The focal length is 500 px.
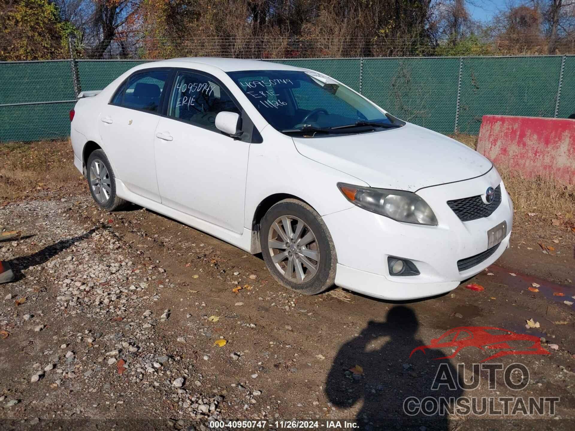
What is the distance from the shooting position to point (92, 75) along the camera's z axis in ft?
40.3

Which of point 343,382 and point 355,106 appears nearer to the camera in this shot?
point 343,382

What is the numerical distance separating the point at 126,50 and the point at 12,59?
3.80 m

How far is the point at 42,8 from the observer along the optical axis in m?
17.2

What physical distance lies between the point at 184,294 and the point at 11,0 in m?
17.6

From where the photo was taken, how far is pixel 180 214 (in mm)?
5012

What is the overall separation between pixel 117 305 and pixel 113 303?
6 centimetres

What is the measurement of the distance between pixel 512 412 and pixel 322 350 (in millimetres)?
1206

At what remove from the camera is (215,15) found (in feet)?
57.3

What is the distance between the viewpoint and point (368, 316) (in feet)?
12.8

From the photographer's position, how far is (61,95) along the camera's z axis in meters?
12.2

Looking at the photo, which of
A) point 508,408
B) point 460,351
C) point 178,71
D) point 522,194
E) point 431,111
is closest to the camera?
point 508,408

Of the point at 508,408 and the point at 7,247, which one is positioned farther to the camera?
the point at 7,247

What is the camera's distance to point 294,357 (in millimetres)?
3359

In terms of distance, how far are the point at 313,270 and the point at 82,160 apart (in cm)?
376

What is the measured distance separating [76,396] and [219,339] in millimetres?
991

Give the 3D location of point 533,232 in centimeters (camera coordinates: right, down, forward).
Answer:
(284, 19, 580)

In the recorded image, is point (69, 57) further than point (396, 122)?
Yes

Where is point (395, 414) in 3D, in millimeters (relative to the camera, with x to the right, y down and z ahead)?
(612, 1126, 2840)

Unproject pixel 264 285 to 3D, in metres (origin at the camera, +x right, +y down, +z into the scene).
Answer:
(-0.20, 0.61, 4.41)

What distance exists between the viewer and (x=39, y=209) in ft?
21.8

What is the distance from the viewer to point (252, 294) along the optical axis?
13.9 ft

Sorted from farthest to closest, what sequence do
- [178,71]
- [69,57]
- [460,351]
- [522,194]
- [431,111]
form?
[69,57] > [431,111] > [522,194] > [178,71] > [460,351]
